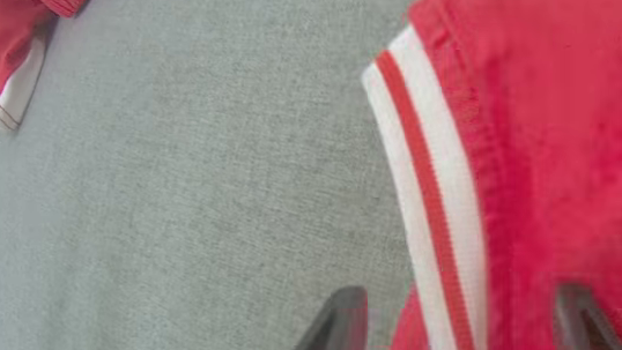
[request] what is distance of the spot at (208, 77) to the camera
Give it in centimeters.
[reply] The camera is 25.2 centimeters from the spot at (208, 77).
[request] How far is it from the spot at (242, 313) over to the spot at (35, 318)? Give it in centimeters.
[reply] It's about 18.5 centimeters.
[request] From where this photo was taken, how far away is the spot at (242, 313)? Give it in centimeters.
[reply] 19.3 centimeters.
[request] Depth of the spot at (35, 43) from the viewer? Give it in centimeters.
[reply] That's 44.5 centimeters.
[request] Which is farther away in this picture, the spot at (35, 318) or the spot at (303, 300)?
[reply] The spot at (35, 318) is further.
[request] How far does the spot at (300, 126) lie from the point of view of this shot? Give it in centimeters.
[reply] I'd estimate 19.6 centimeters.
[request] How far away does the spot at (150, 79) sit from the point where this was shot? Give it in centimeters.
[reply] About 29.4 centimeters.
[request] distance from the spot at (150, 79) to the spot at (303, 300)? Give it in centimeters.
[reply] I get 15.9 centimeters.
